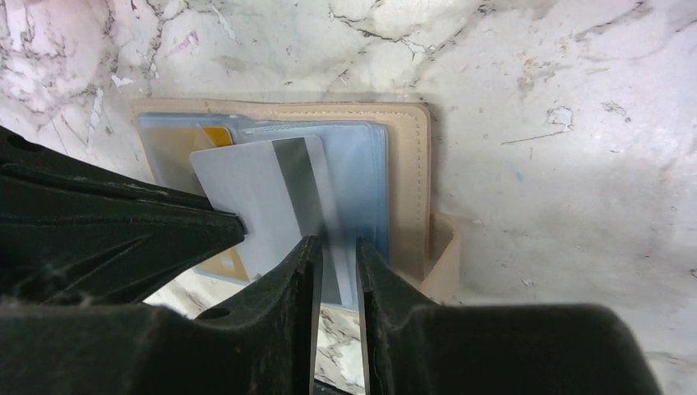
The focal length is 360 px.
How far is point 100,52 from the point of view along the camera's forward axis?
0.190 metres

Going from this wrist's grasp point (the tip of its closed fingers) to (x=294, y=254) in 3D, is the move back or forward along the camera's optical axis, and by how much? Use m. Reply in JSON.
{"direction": "back", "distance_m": 0.030}

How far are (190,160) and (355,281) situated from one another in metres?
0.093

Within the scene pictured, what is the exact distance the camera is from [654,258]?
0.106 metres

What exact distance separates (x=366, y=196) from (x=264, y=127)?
0.049m

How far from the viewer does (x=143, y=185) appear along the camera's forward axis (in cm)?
14.1

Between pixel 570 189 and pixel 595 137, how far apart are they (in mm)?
17

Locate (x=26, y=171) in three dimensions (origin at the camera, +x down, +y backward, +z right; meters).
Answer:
(-0.009, -0.116, -0.107)

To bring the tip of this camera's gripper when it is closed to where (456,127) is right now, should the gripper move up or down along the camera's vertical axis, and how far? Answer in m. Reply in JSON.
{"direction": "up", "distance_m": 0.043}

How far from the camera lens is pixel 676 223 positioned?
10.0 centimetres

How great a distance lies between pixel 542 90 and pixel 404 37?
0.148 feet

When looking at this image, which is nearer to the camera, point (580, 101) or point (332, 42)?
point (580, 101)

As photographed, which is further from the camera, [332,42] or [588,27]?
[332,42]

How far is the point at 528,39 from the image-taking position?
0.326 ft

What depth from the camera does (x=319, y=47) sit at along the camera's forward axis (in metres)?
0.130

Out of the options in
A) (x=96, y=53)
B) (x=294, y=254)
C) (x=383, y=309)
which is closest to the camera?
(x=383, y=309)

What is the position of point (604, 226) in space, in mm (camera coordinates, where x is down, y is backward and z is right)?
(8, -109, 79)

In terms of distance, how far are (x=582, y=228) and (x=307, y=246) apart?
91mm

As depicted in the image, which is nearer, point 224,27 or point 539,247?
point 539,247

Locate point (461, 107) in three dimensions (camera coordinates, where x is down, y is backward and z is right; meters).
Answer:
(-0.030, -0.115, 0.036)

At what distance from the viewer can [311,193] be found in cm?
14.1

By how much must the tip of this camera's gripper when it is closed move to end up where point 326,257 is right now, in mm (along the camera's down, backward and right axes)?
(6, -5, -5)

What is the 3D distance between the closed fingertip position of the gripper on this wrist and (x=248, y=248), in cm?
4.7

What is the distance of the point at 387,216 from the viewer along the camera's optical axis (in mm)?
133

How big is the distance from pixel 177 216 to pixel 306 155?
56 millimetres

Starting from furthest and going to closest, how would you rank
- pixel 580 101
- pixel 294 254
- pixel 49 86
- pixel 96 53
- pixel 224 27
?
1. pixel 49 86
2. pixel 96 53
3. pixel 224 27
4. pixel 294 254
5. pixel 580 101

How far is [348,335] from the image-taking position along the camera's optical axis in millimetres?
187
